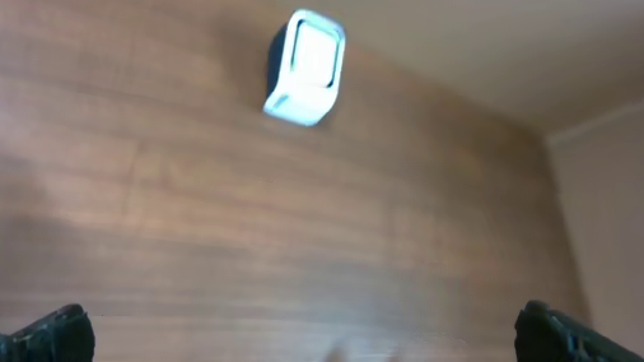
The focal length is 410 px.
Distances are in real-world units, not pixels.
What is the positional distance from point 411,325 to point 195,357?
0.313m

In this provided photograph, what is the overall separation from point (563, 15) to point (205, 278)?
717 mm

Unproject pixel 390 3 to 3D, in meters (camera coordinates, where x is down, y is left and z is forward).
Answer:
(-0.289, -0.110, 0.674)

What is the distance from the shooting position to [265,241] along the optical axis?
50.1 cm

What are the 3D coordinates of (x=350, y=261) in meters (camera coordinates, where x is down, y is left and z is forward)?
(0.110, -0.038, 0.565)

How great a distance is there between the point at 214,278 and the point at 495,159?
0.665 meters

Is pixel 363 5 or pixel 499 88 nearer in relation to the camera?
pixel 363 5

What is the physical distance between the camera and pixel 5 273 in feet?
1.125

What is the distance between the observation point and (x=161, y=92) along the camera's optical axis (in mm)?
486

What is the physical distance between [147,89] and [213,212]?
0.537 ft

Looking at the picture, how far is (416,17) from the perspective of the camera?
702 mm

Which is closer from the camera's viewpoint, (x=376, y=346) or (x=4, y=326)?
(x=4, y=326)

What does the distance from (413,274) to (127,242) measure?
40.5 cm

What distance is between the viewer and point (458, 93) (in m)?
0.883

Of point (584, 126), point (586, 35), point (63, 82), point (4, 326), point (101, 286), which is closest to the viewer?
point (4, 326)

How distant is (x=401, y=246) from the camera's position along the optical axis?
632 mm

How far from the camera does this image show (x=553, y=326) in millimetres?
83

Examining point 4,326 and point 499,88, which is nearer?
point 4,326

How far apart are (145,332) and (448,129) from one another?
2.108 feet

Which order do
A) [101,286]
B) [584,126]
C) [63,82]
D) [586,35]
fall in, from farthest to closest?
1. [584,126]
2. [586,35]
3. [63,82]
4. [101,286]

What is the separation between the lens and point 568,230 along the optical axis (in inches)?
38.05

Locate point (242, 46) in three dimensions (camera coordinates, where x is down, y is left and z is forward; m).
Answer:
(-0.191, 0.114, 0.582)

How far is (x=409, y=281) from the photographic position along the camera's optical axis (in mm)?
617
